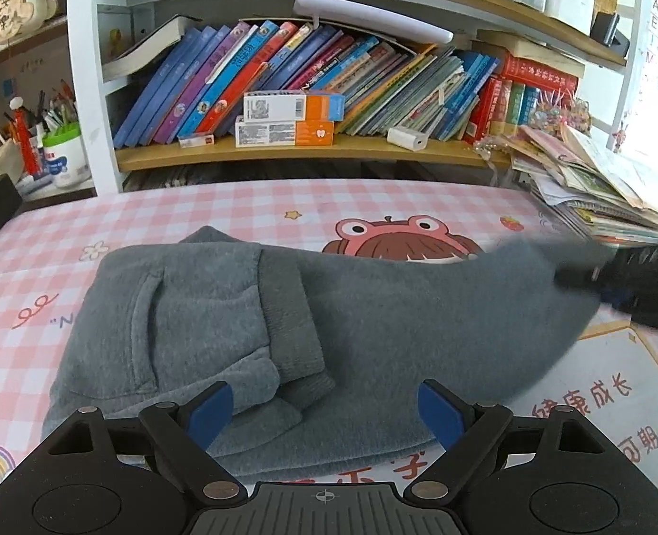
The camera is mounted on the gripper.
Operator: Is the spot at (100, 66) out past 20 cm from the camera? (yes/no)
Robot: Yes.
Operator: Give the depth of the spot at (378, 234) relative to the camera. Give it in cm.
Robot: 39.5 cm.
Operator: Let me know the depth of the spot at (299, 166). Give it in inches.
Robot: 24.2 in.
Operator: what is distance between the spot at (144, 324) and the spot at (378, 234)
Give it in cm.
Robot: 27.2 cm.
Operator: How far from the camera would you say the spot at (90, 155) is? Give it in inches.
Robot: 16.2 in.
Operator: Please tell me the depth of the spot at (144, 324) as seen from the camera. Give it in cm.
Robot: 19.2 cm.
